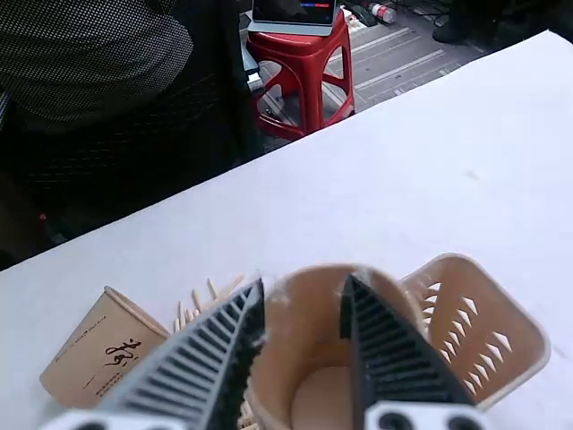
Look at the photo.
* **real distance the point at [75, 326] to the point at [300, 250] (millimeters):** 218
* **real distance the point at [105, 97] to the point at [300, 71] (millimeters):** 703
* **real distance the point at [532, 84] to the point at [273, 131] (millimeters):** 927
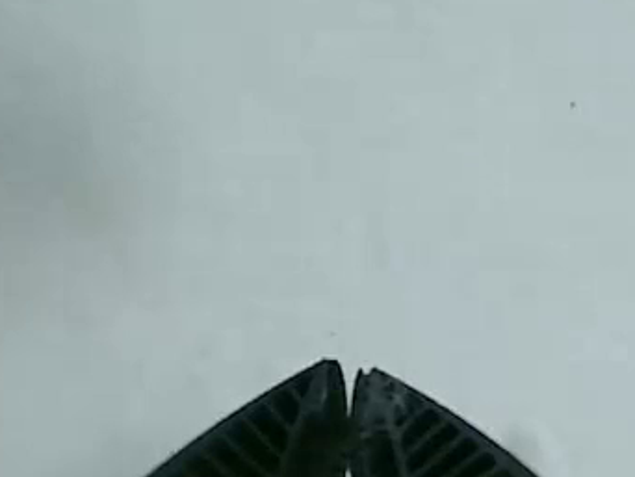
* **real distance the point at [624, 67] to the point at [615, 186] (millimeters):** 29
* **real distance the point at [440, 143] to the point at [99, 147] (millimeters):** 77
* **real distance the point at [162, 10] to the point at [86, 370] (millimeters):** 81
